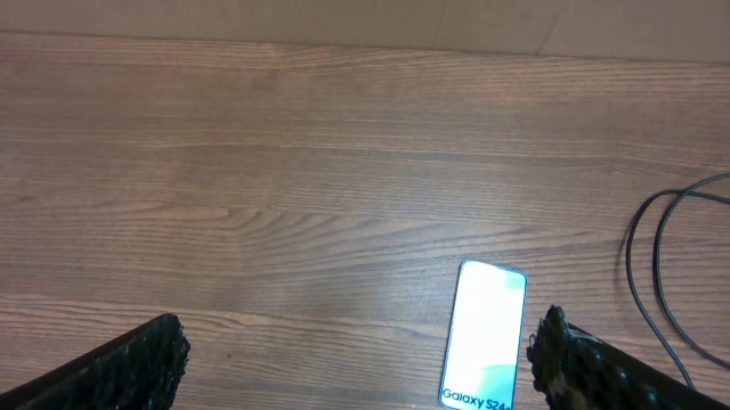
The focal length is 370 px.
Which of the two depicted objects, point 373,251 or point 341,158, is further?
point 341,158

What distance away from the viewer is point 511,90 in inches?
19.90

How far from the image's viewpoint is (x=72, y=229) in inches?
17.84

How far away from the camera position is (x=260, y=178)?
0.470 metres

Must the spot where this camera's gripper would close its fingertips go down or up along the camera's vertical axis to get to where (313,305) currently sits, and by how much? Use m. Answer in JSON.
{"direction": "down", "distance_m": 0.080}

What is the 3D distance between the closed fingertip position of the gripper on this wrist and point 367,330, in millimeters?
335

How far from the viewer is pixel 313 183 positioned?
0.467 m

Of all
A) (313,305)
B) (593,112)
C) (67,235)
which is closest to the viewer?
(313,305)

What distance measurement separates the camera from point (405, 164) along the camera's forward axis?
0.474 metres

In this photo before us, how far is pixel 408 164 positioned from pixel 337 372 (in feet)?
0.853

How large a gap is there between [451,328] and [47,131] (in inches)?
22.94

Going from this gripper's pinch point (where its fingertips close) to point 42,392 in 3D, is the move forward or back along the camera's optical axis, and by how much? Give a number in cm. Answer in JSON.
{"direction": "back", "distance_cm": 3.7}

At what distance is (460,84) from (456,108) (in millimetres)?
39

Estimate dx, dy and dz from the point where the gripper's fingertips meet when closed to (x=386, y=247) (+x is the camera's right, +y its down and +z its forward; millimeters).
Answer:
(25, 16, 346)

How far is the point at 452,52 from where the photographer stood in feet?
1.724

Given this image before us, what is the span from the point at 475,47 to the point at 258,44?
0.310 metres

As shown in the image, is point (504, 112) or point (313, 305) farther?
point (504, 112)

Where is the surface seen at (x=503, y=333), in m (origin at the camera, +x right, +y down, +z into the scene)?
(0.150, 0.139, 0.403)

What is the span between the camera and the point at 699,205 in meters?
0.453

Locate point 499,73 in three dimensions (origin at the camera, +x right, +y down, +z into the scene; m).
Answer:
(0.185, -0.184, 0.514)

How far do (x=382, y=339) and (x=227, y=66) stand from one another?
42.3cm

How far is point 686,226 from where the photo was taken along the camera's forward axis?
0.445 metres

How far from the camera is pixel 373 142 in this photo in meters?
0.484

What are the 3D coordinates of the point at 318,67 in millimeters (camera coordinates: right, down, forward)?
(-67, -194, 520)

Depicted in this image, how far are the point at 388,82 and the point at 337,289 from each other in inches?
11.32

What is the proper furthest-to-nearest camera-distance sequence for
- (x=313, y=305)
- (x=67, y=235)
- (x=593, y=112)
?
(x=593, y=112) → (x=67, y=235) → (x=313, y=305)

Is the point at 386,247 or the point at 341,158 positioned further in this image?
the point at 341,158
